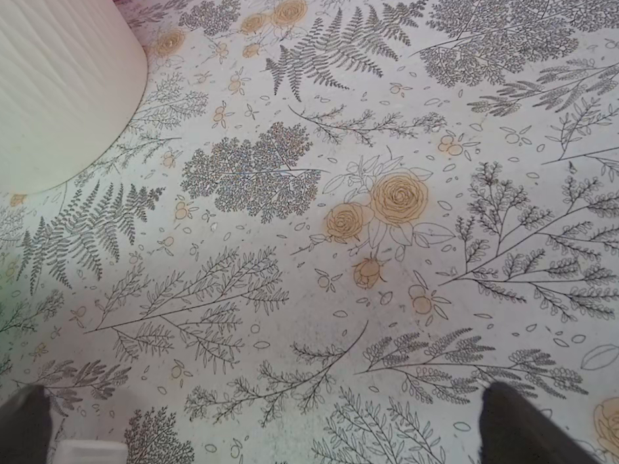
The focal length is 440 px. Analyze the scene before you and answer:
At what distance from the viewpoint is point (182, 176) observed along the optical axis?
387mm

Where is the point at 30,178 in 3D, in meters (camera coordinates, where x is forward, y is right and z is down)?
(0.409, -0.277, -0.050)

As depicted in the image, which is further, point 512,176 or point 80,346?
point 80,346

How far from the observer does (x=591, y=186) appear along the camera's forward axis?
0.287 metres

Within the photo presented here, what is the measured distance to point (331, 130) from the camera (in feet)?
1.179

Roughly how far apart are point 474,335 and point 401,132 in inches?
5.65

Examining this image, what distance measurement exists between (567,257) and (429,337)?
90 mm

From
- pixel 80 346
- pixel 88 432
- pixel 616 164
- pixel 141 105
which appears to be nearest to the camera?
pixel 616 164

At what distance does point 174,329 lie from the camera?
328mm

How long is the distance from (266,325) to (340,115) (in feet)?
0.550

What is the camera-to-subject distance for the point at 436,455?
0.843ft

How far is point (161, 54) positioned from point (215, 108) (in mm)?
127

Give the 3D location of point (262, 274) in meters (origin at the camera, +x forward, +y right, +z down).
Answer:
(0.325, -0.035, 0.026)

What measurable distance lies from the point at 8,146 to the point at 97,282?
0.469 ft

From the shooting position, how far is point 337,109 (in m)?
0.367

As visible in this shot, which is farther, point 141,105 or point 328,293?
point 141,105

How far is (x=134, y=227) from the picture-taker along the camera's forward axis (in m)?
0.378

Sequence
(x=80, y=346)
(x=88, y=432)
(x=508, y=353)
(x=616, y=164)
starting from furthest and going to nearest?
(x=80, y=346) > (x=88, y=432) > (x=616, y=164) > (x=508, y=353)

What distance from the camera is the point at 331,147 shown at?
13.86 inches

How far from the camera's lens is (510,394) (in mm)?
97

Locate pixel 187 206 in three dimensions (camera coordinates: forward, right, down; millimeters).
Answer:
(371, -106, -22)

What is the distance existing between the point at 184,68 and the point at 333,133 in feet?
0.660

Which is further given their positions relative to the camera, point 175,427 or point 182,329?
point 182,329
